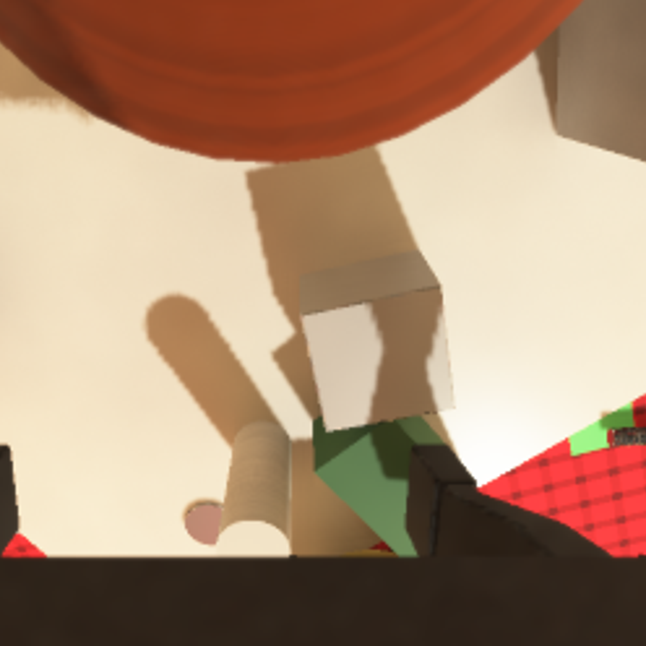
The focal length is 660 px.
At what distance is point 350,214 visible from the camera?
18.9cm

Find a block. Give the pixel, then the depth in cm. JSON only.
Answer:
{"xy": [373, 472], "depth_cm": 18.4}

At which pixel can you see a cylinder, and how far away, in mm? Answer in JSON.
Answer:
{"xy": [259, 493], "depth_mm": 173}

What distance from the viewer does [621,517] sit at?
228mm

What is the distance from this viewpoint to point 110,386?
20.4 centimetres

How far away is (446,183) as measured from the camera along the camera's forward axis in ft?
0.615

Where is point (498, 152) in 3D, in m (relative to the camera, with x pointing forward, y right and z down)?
(0.185, 0.045, -0.042)

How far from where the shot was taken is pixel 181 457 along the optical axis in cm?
21.4

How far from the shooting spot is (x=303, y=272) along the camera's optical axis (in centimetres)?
19.4

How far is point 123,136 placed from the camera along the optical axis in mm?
179

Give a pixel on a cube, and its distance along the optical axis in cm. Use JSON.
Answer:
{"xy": [376, 339], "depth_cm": 16.5}

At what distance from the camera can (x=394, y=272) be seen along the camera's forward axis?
0.178 meters

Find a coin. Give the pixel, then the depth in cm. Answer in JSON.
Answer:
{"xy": [204, 522], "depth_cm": 22.2}
